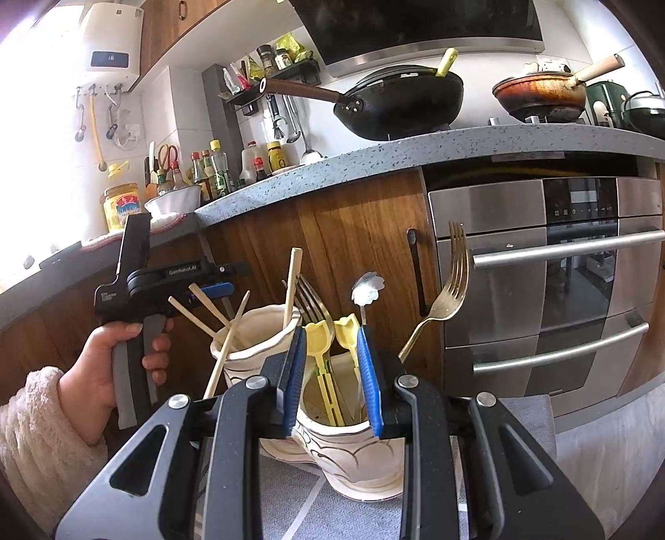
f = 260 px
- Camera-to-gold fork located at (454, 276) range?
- About 0.140 meters.
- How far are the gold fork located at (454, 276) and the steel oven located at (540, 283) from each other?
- About 0.347 meters.
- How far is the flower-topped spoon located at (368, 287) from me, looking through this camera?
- About 0.191 meters.
